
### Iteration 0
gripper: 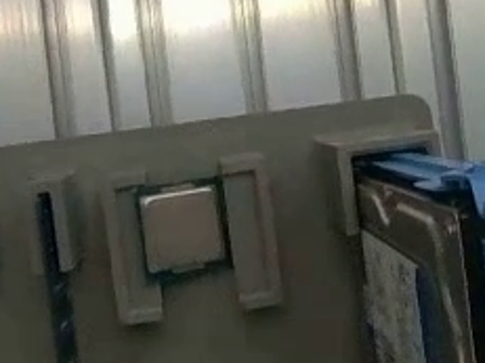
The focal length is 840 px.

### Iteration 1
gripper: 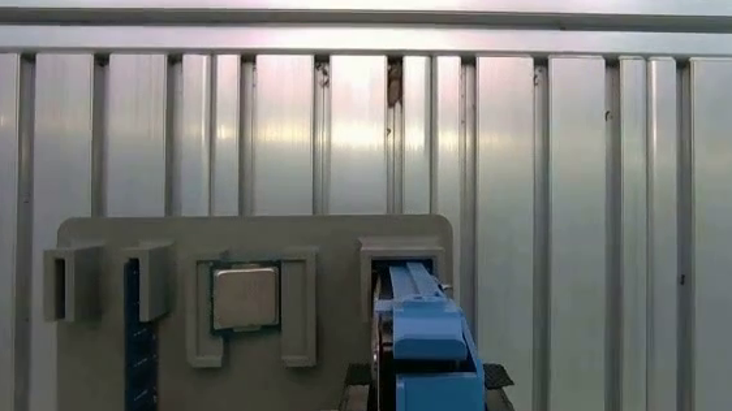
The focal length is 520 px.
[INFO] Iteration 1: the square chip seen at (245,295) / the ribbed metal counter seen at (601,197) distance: 196 millimetres
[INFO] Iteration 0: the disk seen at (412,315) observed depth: 241 millimetres
